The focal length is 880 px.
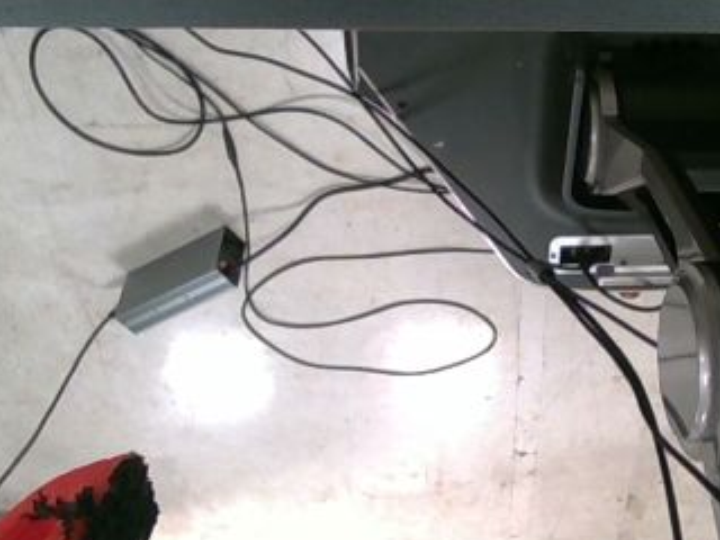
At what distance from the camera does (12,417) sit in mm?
1868

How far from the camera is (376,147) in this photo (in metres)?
1.221

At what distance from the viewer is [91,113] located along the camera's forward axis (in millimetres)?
1323

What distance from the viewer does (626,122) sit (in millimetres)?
755

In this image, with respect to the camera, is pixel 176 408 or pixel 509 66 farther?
pixel 176 408

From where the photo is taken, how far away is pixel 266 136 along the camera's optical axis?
4.020ft

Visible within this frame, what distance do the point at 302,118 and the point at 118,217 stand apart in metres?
0.424

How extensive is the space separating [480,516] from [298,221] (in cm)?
81.3

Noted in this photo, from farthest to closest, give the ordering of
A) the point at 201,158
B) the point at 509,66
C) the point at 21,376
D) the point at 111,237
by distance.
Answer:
the point at 21,376
the point at 111,237
the point at 201,158
the point at 509,66

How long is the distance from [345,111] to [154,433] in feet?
2.533

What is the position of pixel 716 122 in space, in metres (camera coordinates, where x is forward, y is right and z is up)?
(0.749, 0.317, 0.132)

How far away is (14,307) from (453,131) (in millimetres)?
1076

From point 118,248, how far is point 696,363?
1.200 metres

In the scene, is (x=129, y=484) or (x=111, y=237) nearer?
(x=129, y=484)

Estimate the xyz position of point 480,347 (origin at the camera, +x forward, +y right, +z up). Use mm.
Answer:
(1436, 200, -128)

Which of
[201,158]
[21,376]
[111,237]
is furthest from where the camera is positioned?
[21,376]

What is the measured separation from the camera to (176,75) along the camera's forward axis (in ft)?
4.089

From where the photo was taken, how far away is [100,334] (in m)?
1.508

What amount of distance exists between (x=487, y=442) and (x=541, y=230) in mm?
799

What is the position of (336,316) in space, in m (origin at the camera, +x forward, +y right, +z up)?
(1.413, -0.033, -0.074)

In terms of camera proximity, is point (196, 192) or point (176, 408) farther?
point (176, 408)

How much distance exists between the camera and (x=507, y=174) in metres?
0.863

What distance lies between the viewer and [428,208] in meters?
1.265
